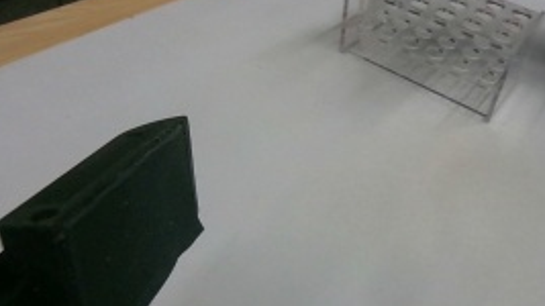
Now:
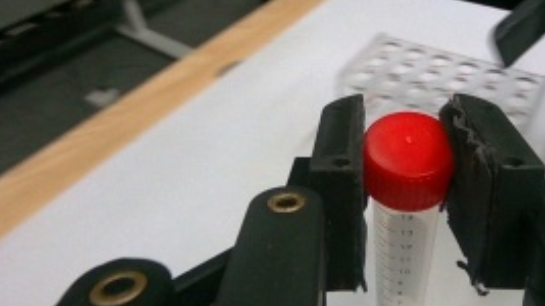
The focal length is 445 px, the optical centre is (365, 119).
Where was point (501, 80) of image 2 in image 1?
[499, 10]
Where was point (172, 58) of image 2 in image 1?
hidden
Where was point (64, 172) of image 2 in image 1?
[55, 36]
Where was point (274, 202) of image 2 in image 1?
on the gripper
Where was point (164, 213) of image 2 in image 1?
[155, 78]
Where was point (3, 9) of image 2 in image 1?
out of view
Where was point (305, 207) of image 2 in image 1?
on the gripper
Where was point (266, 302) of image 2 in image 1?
on the gripper
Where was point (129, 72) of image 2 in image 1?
hidden
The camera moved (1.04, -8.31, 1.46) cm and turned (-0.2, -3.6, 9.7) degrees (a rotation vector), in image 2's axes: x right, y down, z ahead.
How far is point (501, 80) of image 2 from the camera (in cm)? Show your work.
Same point in image 1: (499, 10)
Lens distortion: small
Corrected for the turn = (499, 10) rotated by (0.2, 3.6, -9.7) degrees = (509, -18)
Disparity in y = -18 - 80 = -98 px
Pixels from centre = -18 - 119 = -137 px
Depth = (focal length * move down - pixels from centre * move ahead) / disparity = (445 * (-8.31) - (-137) * 1.46) / (-98) = (-3697.95 - (-200.02)) / (-98) = -3497.93 / (-98) = 35.7 cm
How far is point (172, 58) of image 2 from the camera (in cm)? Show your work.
Same point in image 1: hidden, so can't triangulate
Depth: about 162.3 cm
